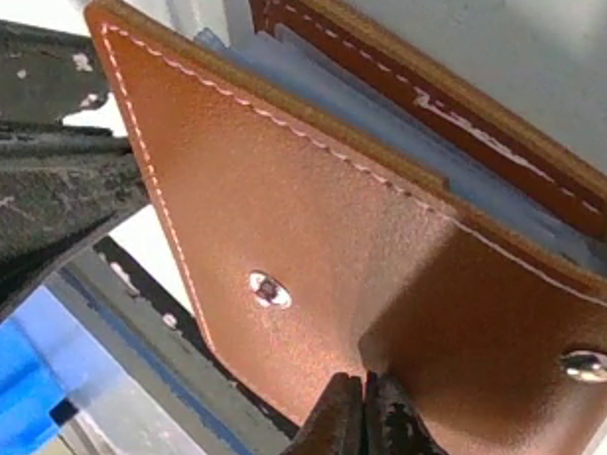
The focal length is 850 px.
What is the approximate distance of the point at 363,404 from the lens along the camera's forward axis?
0.417 ft

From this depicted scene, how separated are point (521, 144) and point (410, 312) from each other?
3.1 cm

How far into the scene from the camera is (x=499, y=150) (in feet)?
0.33

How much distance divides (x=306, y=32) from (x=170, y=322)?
7.64 inches

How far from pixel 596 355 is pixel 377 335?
0.132ft

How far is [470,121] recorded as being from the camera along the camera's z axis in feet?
0.33

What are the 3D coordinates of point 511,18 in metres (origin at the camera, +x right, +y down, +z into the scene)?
(0.022, -0.022, 0.090)

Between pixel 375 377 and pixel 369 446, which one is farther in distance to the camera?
pixel 375 377

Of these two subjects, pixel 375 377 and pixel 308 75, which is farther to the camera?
pixel 375 377

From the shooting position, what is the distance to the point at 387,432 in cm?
10.9

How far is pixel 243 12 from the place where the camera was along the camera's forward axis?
13.3cm

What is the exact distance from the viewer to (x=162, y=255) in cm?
25.3

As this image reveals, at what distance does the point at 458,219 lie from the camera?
0.317 feet

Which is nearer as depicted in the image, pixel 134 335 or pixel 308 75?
pixel 308 75

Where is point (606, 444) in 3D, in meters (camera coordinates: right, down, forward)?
(0.047, 0.034, 0.127)

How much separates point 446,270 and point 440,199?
12 mm

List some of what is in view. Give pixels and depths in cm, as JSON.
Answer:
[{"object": "grey-blue pockets", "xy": [316, 87], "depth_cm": 11.3}]

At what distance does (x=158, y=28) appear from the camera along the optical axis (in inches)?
4.48
